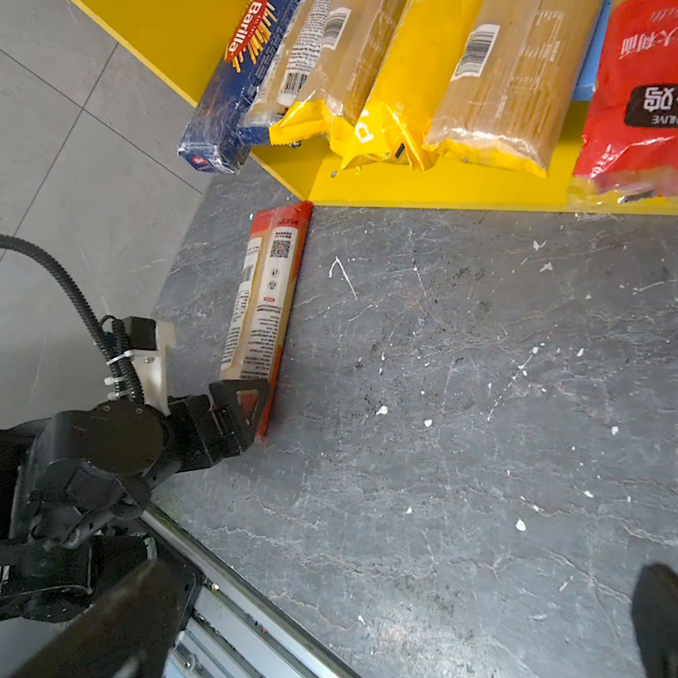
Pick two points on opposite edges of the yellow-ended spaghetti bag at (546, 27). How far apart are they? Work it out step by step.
Actual size ≈ 7.3 cm
Edge pixels: (482, 6), (588, 42)
Apparent size = √((588 - 482)² + (42 - 6)²) = 112 px
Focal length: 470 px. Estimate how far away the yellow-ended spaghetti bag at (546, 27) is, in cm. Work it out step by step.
Depth = focal length × actual size / apparent size = 470 × 7.3 / 112 = 30.6 cm
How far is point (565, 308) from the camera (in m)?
0.398
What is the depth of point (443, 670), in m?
0.350
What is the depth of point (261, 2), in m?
0.477
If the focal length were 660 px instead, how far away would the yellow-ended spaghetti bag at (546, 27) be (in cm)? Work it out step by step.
Depth = focal length × actual size / apparent size = 660 × 7.3 / 112 = 43.0 cm
